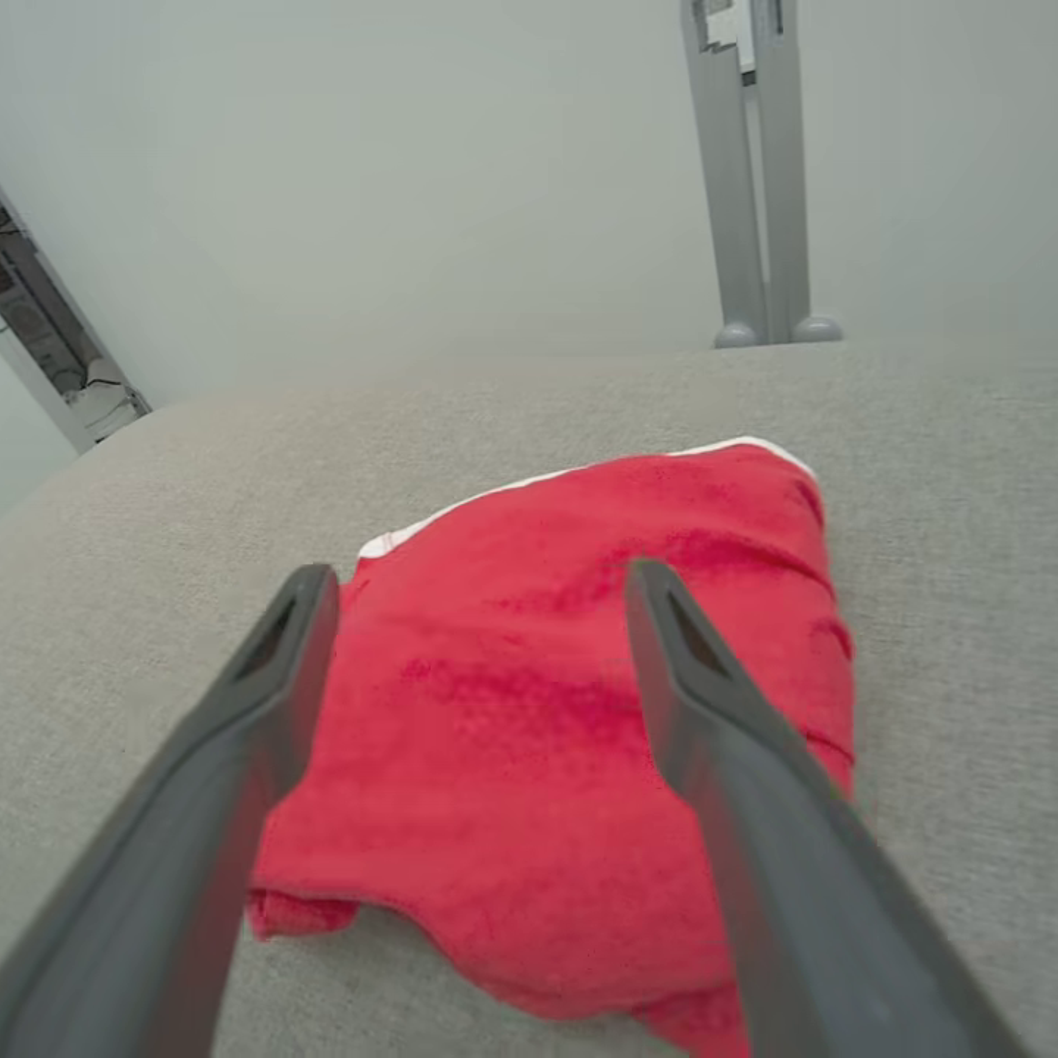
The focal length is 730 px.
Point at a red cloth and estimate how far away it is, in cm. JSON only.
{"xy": [484, 813], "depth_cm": 17.3}
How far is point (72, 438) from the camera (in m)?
1.02
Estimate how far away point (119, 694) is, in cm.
33.2
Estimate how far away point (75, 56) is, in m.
0.83
